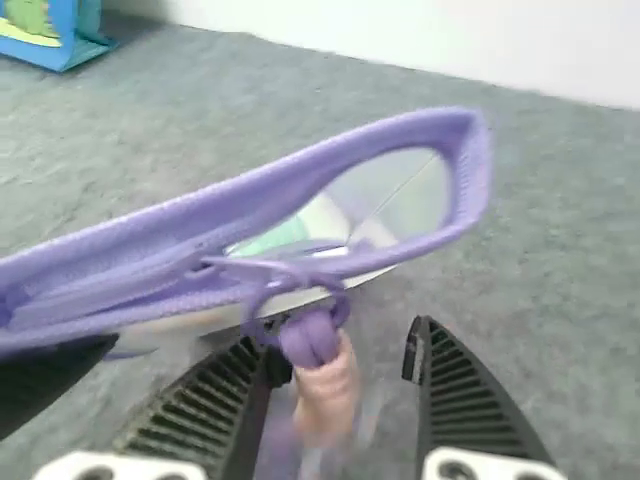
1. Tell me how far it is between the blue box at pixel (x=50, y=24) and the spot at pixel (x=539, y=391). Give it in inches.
Approximately 21.9 in
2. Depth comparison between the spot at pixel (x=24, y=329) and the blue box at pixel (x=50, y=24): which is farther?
The blue box at pixel (x=50, y=24)
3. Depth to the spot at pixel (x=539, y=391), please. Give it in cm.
Approximately 25.6 cm
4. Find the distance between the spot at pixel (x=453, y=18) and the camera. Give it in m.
Approximately 0.436 m
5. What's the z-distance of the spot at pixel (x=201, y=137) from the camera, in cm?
Approximately 41.0 cm
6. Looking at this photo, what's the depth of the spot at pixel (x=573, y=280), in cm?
Approximately 30.4 cm
